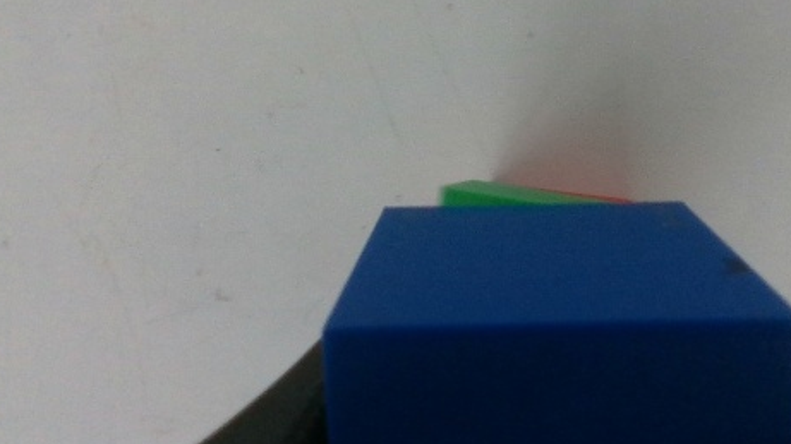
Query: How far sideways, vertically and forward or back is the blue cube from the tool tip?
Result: Right: 2mm; up: 20mm; back: 17mm.
